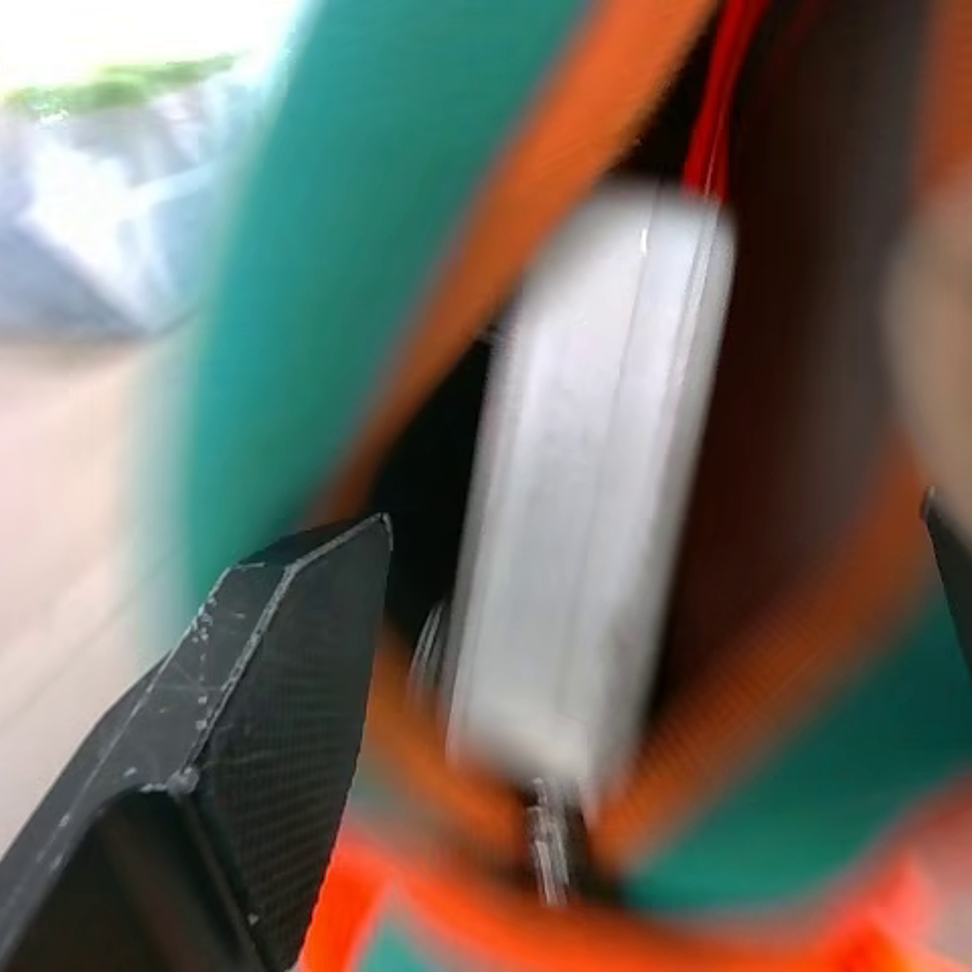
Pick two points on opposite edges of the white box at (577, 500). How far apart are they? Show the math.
Actual size ≈ 7.5 cm
Opposite edges: (523, 781), (639, 185)
Size in the image = √((639 - 523)² + (781 - 185)²) = 607 px
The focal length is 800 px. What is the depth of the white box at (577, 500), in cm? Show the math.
Depth = focal length × actual size / size in the image = 800 × 7.5 / 607 = 9.9 cm
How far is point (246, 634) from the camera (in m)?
0.067
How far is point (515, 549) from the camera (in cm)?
9.9
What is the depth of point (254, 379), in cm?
8.0
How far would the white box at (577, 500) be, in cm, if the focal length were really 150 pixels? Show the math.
Depth = focal length × actual size / size in the image = 150 × 7.5 / 607 = 1.9 cm
